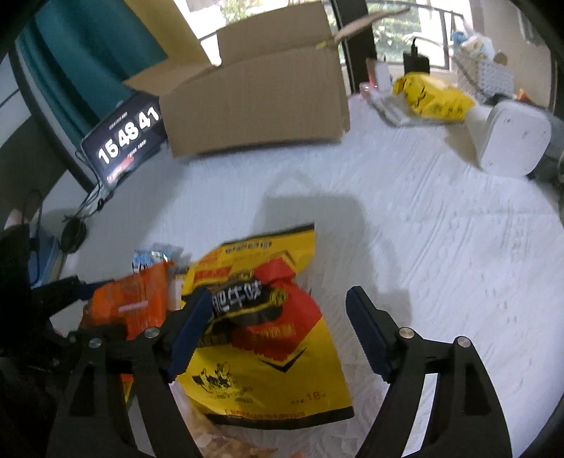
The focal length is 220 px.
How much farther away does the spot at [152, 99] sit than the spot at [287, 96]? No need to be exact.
19 centimeters

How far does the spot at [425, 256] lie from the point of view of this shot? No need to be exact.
14 centimeters

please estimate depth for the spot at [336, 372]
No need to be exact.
9 centimeters

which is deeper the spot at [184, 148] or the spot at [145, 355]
the spot at [184, 148]

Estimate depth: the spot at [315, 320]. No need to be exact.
11 centimeters

